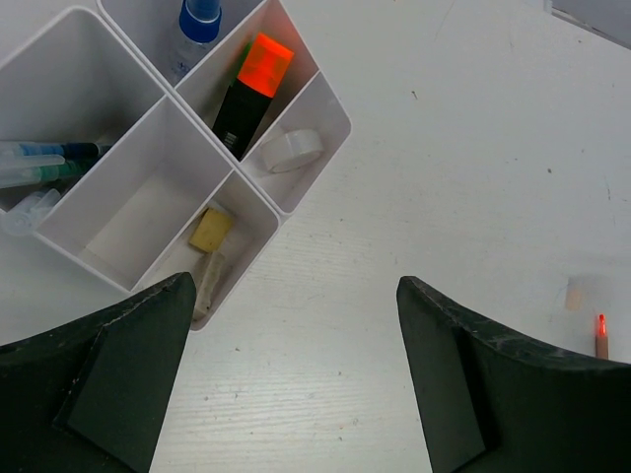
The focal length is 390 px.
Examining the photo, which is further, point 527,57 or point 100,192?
point 527,57

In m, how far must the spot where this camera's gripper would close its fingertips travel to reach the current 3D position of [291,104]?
0.145

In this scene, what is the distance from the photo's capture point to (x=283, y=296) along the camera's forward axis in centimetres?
33.0

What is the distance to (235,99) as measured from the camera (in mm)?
262

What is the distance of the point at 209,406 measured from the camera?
0.299 metres

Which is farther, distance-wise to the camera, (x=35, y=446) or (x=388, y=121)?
(x=388, y=121)

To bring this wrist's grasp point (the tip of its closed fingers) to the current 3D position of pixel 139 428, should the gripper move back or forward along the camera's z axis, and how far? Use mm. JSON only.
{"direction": "back", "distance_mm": 44}

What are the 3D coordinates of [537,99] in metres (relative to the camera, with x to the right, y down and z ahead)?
(0.285, -0.175, 0.476)

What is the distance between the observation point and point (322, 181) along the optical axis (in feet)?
1.167

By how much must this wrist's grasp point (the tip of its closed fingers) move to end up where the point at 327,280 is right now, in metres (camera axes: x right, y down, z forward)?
(0.023, 0.019, 0.197)

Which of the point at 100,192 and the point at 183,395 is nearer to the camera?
the point at 100,192

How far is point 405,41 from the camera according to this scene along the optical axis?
16.13 inches

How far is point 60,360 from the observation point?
0.239 ft

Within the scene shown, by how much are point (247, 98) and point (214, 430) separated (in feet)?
0.815

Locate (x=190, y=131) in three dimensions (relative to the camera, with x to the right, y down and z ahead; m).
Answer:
(-0.067, -0.062, 0.221)

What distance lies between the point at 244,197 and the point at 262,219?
0.074 feet

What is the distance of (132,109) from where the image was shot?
0.244 metres

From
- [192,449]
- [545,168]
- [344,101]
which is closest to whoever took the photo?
[192,449]

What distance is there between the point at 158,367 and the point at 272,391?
8.61 inches

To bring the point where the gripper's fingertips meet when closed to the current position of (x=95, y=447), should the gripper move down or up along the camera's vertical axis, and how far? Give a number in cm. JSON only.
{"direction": "down", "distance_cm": 2.9}

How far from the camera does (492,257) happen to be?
420mm

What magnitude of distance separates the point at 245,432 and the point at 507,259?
32.5 cm

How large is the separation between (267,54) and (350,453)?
0.325 meters

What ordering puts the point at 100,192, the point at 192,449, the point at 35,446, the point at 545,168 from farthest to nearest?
1. the point at 545,168
2. the point at 192,449
3. the point at 100,192
4. the point at 35,446

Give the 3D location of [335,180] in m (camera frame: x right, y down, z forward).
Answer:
(0.026, -0.055, 0.361)

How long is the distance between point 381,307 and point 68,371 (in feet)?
1.026

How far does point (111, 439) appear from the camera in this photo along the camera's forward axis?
91mm
